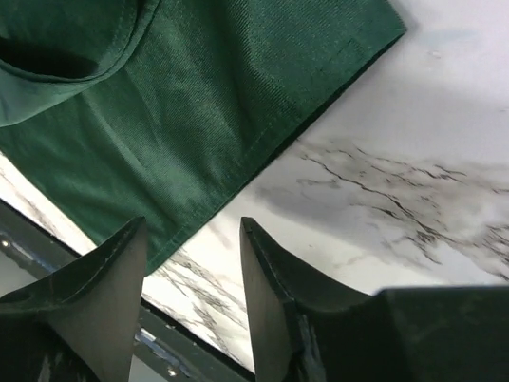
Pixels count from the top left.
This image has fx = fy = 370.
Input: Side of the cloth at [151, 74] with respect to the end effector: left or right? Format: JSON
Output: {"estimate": "left"}
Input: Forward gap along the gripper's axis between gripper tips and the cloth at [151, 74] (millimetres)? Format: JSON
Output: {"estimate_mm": 46}
